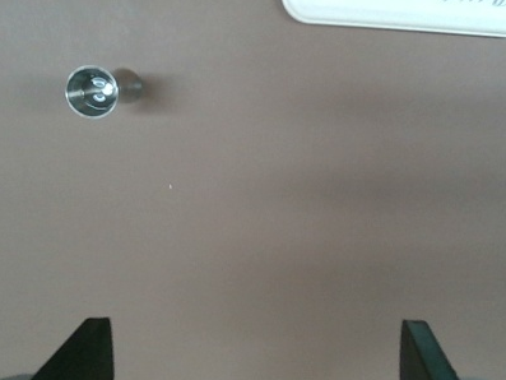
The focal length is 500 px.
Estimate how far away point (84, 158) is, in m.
0.579
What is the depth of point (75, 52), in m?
0.556
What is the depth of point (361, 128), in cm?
59.8
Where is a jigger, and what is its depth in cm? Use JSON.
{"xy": [94, 91], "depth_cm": 45.9}
